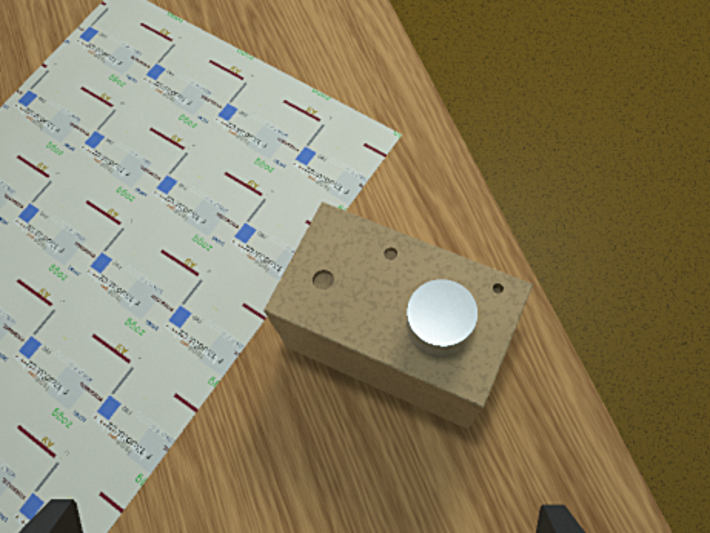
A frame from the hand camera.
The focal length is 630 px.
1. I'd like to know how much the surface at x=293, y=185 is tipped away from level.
0 degrees
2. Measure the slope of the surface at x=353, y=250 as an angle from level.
0 degrees
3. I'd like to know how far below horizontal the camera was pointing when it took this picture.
67 degrees
